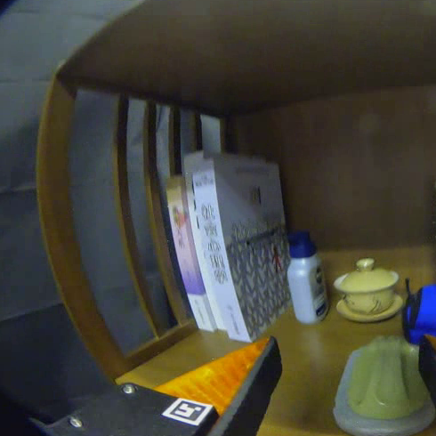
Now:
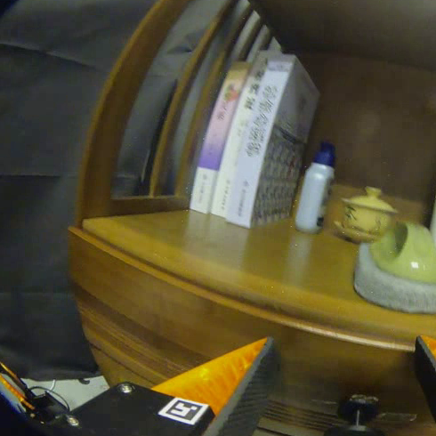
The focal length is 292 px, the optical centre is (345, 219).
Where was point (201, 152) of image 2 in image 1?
[182, 280]
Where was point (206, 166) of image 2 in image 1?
[193, 293]
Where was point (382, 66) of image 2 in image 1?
[329, 101]
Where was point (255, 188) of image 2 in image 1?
[240, 309]
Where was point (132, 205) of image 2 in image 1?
[144, 353]
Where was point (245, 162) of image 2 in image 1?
[219, 289]
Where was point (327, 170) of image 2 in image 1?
[308, 262]
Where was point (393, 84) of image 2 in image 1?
[350, 118]
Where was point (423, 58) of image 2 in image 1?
[367, 78]
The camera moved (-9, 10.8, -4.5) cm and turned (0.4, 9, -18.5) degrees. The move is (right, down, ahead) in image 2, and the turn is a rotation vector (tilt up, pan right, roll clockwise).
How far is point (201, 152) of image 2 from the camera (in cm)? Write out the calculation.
Same point in image 1: (182, 280)
Lens distortion: too large to triangulate
Estimated depth ≈ 33.7 cm
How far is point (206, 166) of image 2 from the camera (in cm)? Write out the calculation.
Same point in image 1: (193, 293)
Lens distortion: too large to triangulate
Estimated depth ≈ 33.9 cm
